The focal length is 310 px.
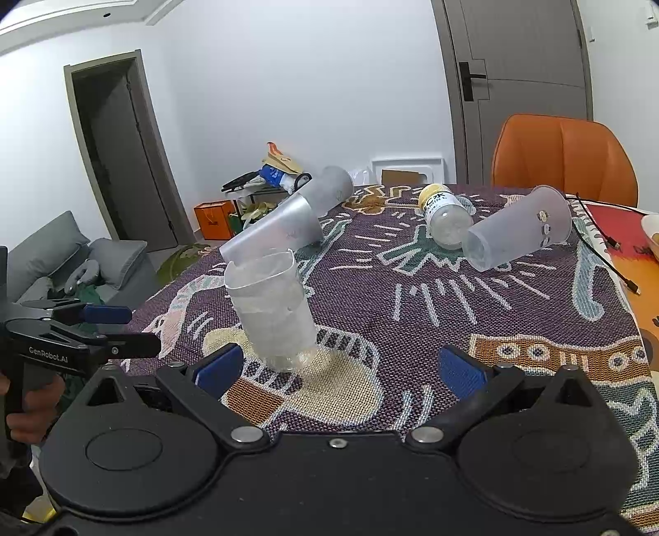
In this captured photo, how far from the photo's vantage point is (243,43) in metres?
1.677

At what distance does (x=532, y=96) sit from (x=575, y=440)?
73.54 inches

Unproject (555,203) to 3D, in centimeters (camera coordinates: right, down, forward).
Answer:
(28.4, -9.0, 31.8)

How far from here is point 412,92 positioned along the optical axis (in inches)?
60.85

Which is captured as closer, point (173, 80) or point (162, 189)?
point (173, 80)

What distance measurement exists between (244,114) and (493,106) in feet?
5.604

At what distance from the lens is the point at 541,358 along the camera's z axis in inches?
8.52

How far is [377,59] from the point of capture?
1498mm

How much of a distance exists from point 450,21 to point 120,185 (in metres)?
3.226

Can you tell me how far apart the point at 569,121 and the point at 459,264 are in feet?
2.484

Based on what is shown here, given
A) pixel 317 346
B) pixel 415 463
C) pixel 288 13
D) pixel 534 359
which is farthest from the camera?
pixel 288 13

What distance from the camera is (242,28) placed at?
1.607 m

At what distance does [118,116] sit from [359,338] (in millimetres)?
3240

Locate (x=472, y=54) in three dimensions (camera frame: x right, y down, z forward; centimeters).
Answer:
(73.9, -119.8, 124.9)

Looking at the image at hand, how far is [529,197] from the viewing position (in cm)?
34.2

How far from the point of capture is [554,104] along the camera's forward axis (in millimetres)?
1192

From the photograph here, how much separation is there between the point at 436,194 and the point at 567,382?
0.406 metres

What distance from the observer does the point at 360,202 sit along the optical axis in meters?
0.620

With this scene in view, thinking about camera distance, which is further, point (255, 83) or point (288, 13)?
point (255, 83)

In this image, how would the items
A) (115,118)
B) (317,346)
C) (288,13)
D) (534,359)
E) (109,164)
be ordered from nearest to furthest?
1. (534,359)
2. (317,346)
3. (288,13)
4. (115,118)
5. (109,164)

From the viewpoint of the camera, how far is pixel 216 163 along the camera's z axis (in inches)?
92.04

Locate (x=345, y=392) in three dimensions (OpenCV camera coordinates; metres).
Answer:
(0.007, 0.101, 0.248)

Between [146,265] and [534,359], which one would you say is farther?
[146,265]
